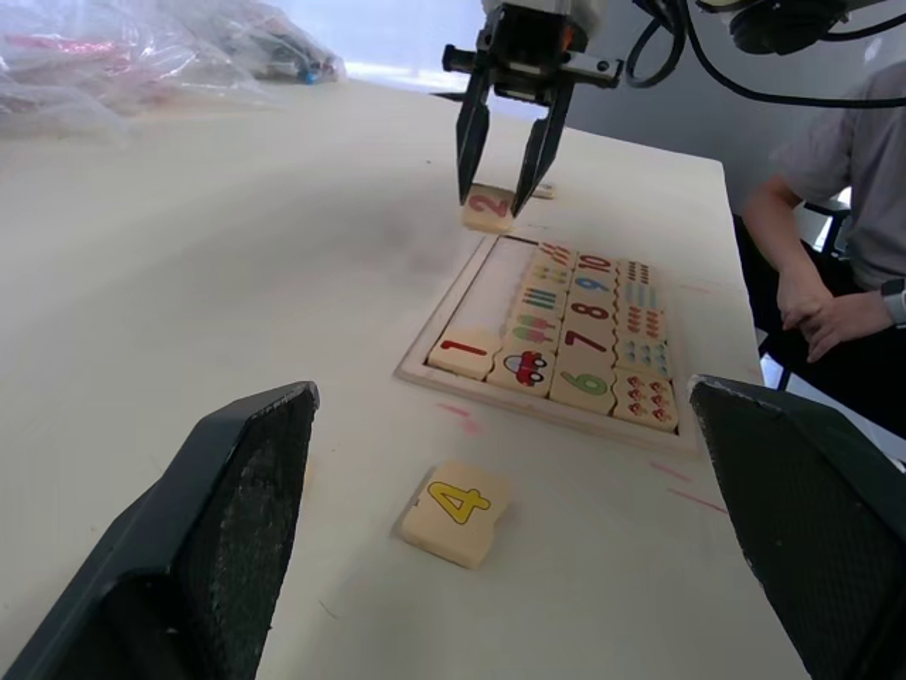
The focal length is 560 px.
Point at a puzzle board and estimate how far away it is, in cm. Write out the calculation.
Position in the image: (561, 333)
Edges: (444, 299), (684, 365)
Apparent size = √((684 - 444)² + (365 - 299)²) = 249 px
Real size ≈ 12.9 cm
Depth = focal length · real size / apparent size = 560 · 12.9 / 249 = 29.0 cm
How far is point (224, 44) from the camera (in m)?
0.72
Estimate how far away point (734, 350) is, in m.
0.31
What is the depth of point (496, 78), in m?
0.33
